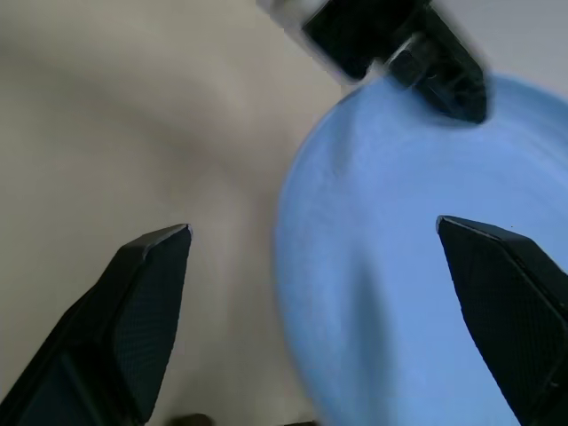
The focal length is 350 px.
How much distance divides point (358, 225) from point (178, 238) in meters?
0.082

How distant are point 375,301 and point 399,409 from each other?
1.46 inches

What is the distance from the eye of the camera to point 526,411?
0.065 meters

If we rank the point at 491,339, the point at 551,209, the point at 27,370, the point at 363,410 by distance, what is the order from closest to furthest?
1. the point at 27,370
2. the point at 491,339
3. the point at 363,410
4. the point at 551,209

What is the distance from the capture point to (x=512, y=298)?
0.070 metres

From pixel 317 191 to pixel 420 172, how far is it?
2.37 inches

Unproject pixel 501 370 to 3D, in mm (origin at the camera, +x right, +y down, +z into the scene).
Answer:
(47, 33, 72)

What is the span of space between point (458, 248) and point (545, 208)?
0.107m

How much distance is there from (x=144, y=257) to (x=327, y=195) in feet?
0.290

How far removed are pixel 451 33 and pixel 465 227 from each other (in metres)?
0.103

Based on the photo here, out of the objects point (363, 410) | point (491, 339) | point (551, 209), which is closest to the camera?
point (491, 339)

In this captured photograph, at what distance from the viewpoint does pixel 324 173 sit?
0.482ft

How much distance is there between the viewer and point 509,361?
7.0cm

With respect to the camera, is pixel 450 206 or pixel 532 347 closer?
pixel 532 347

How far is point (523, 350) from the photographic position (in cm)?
6.7

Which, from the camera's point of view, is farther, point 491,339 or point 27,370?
point 491,339

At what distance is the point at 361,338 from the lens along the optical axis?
0.125 metres

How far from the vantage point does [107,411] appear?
62mm

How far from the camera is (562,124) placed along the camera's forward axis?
16.4 centimetres

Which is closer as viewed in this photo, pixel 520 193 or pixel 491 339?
pixel 491 339

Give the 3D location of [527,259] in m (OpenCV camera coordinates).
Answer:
(0.050, 0.009, 0.070)

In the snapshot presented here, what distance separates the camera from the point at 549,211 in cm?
16.4

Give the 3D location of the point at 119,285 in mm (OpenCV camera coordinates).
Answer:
(-30, 14, 65)
